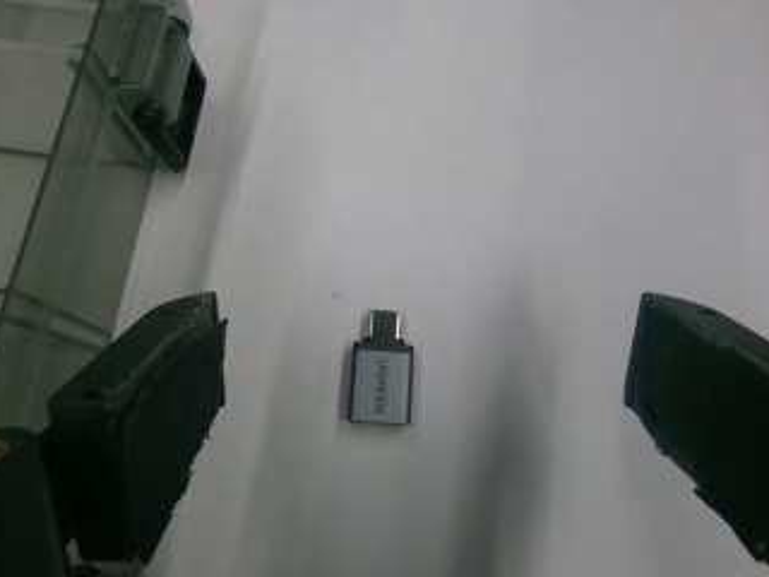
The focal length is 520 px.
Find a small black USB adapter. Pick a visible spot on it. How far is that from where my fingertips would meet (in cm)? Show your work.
Where the fingertips would meet: pixel (424, 323), depth ≈ 11.4 cm
Small black USB adapter: pixel (380, 354), depth ≈ 12.2 cm
Ahead = object depth - fingertip depth = 12.2 - 11.4 = 0.8 cm
Right of the fingertips ≈ -0.9 cm
Down from the fingertips ≈ 0.8 cm
Straight-line distance = sqrt(ahead^2 + right^2 + down^2) = sqrt(0.8^2 + (-0.9)^2 + 0.8^2) = 1.4 cm
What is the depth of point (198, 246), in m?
0.13
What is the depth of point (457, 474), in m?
0.12
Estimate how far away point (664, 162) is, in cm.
14.7
